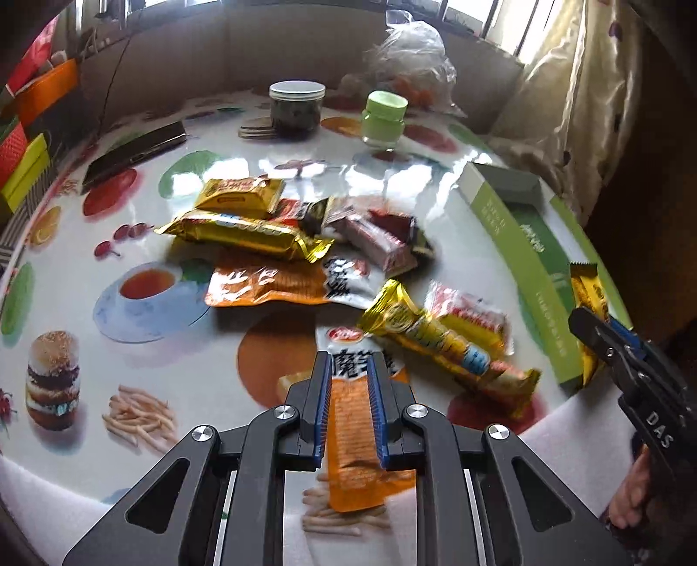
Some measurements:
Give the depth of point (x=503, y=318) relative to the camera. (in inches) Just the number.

6.6

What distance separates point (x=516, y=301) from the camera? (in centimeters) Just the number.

20.2

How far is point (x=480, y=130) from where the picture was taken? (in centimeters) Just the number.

59.7

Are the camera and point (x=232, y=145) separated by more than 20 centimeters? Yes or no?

yes

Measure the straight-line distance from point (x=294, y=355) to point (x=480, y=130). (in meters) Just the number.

0.789

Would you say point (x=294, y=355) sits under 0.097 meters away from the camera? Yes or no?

no

